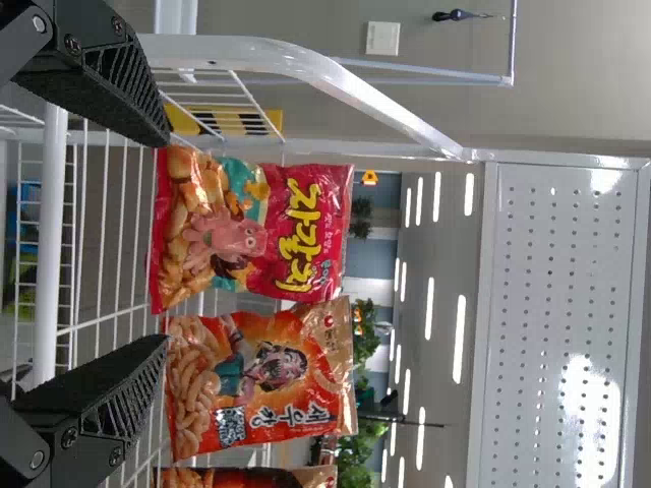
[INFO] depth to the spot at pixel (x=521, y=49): 1.44 meters
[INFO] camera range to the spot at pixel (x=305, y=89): 1.52 meters
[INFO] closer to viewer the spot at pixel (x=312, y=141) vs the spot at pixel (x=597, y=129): The spot at pixel (x=312, y=141)
